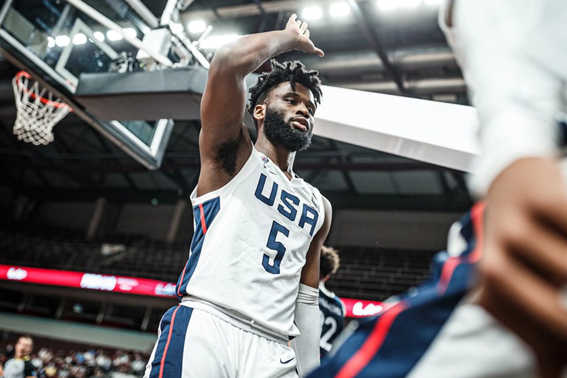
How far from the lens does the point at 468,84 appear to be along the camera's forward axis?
0.71 meters

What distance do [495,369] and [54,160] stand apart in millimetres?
21291

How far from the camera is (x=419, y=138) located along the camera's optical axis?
2694 millimetres

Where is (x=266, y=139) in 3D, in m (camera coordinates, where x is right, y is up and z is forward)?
(-0.08, 0.23, 2.36)

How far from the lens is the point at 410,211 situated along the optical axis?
1534 cm

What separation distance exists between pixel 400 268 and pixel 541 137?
13262mm

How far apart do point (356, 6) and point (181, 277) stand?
26.6 feet

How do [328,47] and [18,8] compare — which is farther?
[328,47]

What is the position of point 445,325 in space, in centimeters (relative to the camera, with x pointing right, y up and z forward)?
(21, -18, 65)

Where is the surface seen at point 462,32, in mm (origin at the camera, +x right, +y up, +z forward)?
(252, 221, 695)

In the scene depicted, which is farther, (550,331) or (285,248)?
(285,248)

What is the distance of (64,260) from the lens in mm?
16653

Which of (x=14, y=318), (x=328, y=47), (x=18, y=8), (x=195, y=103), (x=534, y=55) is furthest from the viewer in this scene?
(x=14, y=318)

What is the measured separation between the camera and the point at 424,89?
34.8 ft

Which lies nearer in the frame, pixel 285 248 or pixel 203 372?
pixel 203 372

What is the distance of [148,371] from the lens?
172 cm

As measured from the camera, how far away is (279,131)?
7.56 ft

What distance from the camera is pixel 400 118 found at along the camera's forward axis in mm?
2769

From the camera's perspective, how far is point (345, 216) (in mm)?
16398

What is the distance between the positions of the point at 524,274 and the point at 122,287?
1461 cm

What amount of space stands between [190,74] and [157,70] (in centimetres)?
37

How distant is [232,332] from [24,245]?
18.2 metres

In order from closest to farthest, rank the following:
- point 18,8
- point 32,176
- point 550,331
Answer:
point 550,331 → point 18,8 → point 32,176
